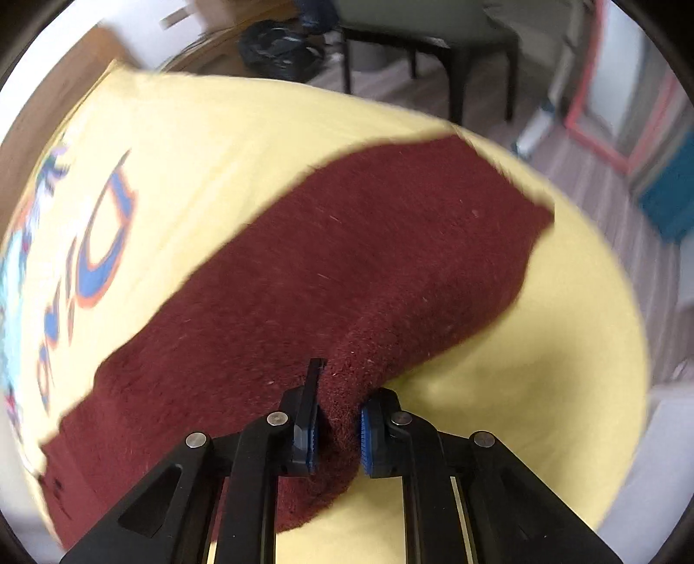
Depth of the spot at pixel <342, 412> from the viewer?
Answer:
8.5 cm
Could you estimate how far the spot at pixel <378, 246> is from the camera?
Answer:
13.0 cm
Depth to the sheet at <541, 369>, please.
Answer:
10.2 cm
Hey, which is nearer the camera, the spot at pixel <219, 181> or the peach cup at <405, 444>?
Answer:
There isn't a peach cup in this view.
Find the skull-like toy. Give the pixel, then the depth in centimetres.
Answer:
There isn't a skull-like toy in this view.
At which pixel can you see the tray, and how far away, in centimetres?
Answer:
I can't see the tray here.
